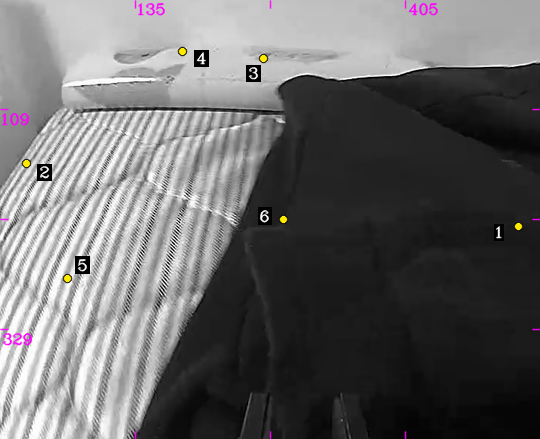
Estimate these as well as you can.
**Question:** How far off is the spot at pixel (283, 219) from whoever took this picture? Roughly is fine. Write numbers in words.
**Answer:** Nine inches.

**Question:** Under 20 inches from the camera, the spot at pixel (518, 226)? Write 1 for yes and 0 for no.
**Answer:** 1

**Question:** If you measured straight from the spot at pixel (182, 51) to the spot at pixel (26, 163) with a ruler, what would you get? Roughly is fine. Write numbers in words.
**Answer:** Six inches.

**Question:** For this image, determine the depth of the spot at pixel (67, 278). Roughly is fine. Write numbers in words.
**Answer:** Nine inches.

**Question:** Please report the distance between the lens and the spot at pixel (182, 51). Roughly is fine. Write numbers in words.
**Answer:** Fourteen inches.

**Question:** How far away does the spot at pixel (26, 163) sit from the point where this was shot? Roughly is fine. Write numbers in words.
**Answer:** Twelve inches.

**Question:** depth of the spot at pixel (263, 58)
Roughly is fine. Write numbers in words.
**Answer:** Thirteen inches.

